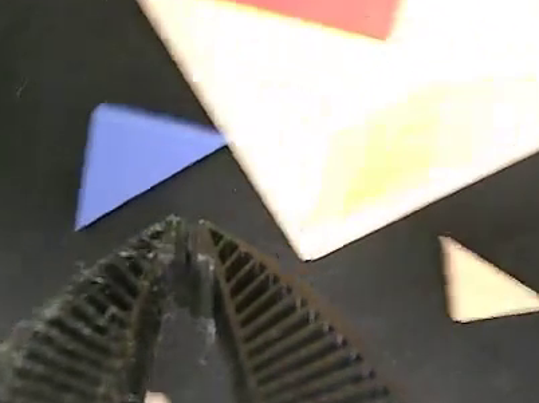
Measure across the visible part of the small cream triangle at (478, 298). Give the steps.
Physical span ≈ 2.7 cm
Edges: (464, 322), (498, 268)
Span in pixels = √((498 - 464)² + (322 - 268)²) = 64 px
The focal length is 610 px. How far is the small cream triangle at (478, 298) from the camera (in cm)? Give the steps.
Distance from the camera = focal length · physical span / span in pixels = 610 · 2.7 / 64 = 25.7 cm
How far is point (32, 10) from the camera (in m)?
0.20
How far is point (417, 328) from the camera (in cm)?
24.8
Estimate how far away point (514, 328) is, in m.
0.25
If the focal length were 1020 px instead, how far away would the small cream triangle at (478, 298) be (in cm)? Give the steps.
Distance from the camera = focal length · physical span / span in pixels = 1020 · 2.7 / 64 = 43.0 cm
